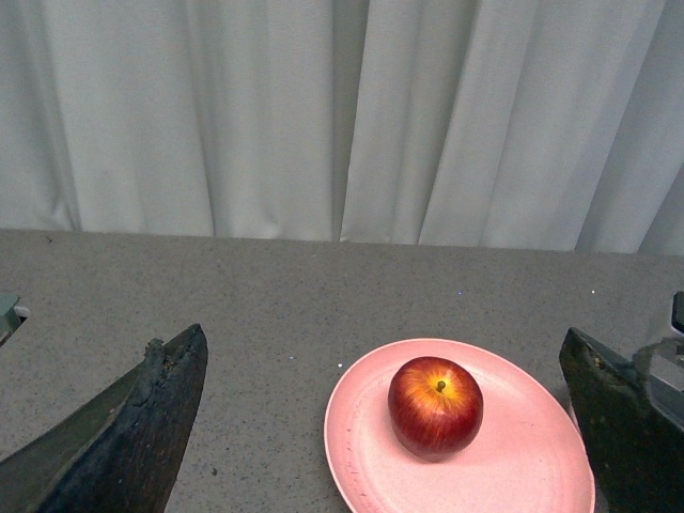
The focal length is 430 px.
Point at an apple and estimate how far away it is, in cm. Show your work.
Position in the image: (435, 403)
Endpoints: (435, 357), (435, 461)
Span in pixels = 461 - 357 = 104 px
Real span ≈ 8.4 cm
Distance from the camera = focal length * real span / span in pixels = 430 * 8.4 / 104 = 34.7 cm
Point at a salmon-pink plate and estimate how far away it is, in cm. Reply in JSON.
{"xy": [526, 464], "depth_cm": 37.0}
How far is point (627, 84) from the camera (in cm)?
56.4
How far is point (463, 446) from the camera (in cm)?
34.3
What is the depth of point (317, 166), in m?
0.612
